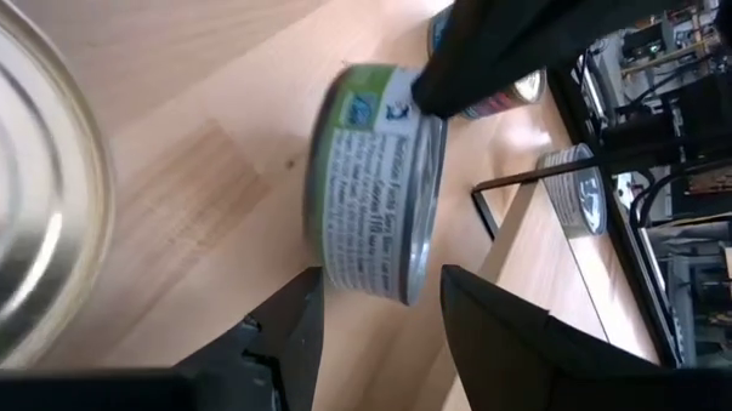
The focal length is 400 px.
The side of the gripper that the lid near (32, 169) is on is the left.
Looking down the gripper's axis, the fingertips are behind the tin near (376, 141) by 2.1 centimeters.
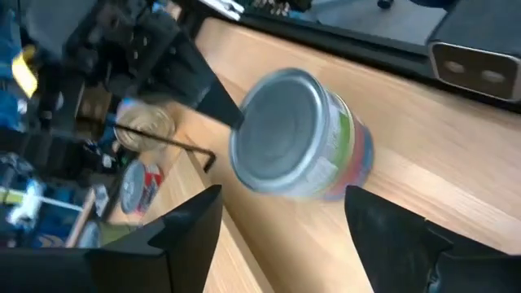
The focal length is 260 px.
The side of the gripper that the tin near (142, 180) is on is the left.
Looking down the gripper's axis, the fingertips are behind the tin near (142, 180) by 26.3 centimeters.
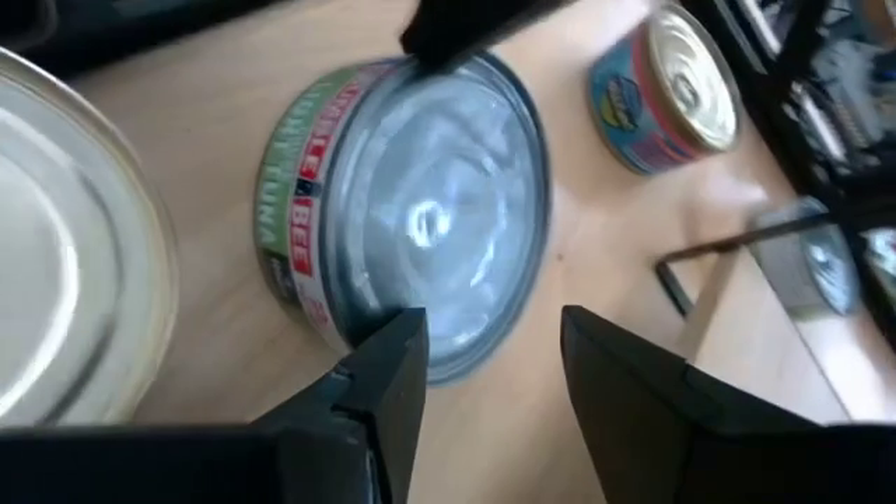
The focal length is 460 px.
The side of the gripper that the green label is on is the left.
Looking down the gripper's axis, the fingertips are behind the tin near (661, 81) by 13.6 centimeters.
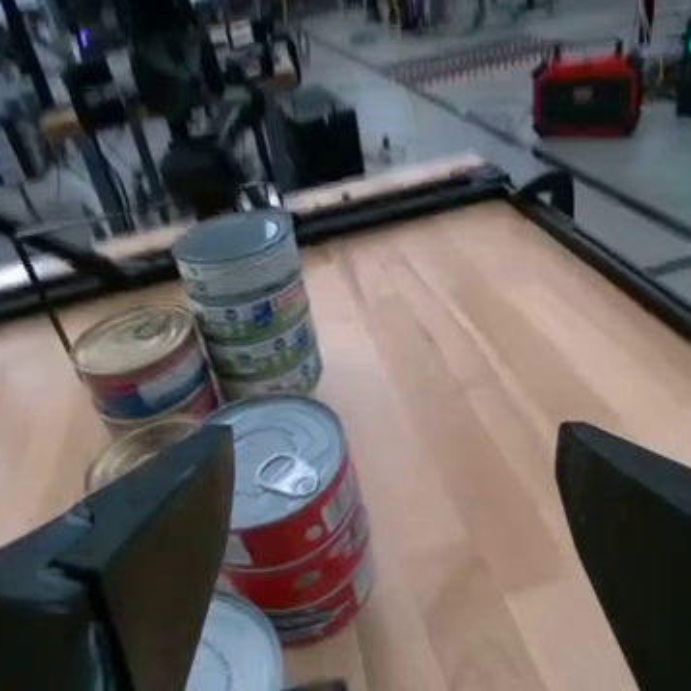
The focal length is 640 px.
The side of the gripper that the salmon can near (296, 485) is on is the left.
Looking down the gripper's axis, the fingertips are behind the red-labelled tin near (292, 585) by 14.7 centimeters.
